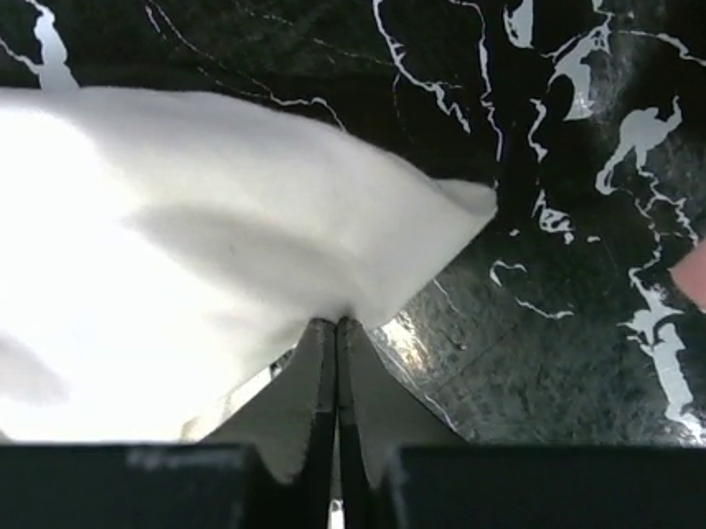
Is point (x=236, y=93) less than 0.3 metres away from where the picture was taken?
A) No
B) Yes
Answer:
B)
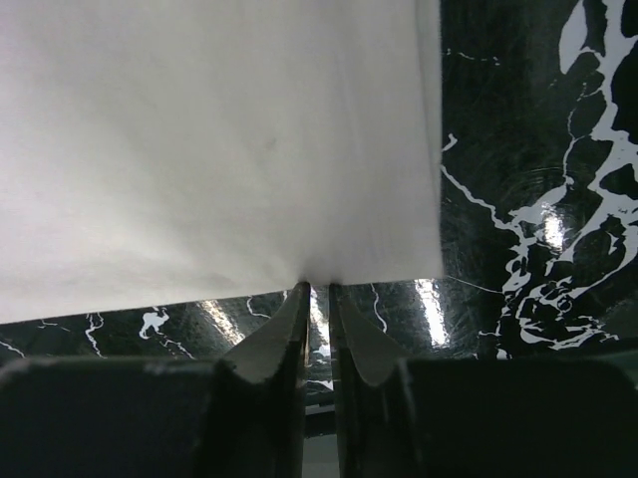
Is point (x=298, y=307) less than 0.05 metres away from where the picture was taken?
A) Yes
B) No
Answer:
B)
